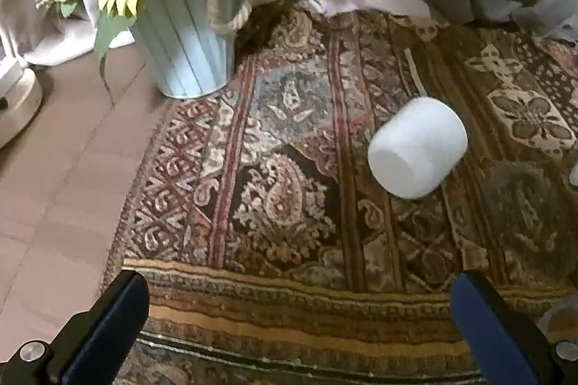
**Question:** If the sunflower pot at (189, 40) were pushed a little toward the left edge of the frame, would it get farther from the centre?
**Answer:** yes

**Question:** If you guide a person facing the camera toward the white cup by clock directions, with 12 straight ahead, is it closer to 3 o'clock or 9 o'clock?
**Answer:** 9 o'clock

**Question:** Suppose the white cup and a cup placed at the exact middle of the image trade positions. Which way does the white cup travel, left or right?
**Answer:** left

